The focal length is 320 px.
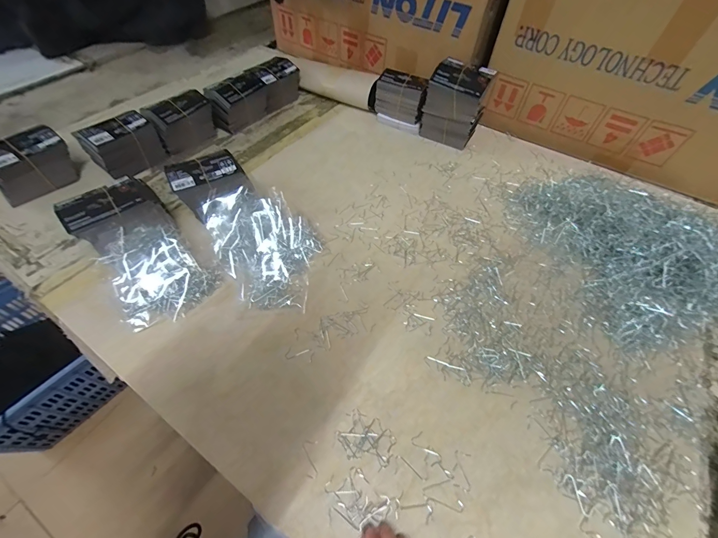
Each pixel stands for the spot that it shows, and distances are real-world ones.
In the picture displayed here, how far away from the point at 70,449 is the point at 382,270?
1.09 meters

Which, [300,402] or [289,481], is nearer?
[289,481]

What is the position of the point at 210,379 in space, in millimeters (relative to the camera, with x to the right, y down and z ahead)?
(-170, 128, 368)

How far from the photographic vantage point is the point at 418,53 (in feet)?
2.32

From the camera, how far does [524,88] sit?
2.091 feet

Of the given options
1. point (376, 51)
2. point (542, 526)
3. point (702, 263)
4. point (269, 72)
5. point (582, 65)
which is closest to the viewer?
point (542, 526)

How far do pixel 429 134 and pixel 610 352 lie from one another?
1.631 ft

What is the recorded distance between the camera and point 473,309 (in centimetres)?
43.9

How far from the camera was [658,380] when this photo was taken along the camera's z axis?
0.40 m

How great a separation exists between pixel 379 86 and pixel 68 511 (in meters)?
1.29

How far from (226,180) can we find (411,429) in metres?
0.42

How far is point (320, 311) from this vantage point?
42.4cm

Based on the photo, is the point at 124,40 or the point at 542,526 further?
the point at 124,40

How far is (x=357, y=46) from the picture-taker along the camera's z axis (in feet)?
2.53

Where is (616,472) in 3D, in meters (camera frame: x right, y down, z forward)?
(0.269, 0.212, 0.334)

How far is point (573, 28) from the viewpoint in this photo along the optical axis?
53.5 cm

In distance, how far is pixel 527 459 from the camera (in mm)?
340

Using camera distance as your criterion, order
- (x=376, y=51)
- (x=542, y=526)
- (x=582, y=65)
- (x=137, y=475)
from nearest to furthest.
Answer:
(x=542, y=526) → (x=582, y=65) → (x=376, y=51) → (x=137, y=475)

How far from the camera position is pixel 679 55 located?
485 millimetres

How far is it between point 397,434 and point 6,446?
102.5 cm

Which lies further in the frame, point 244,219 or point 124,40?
point 124,40

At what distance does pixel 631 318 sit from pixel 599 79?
0.43m

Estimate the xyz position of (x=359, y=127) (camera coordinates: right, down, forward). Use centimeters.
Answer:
(0.0, -30.6, 69.1)
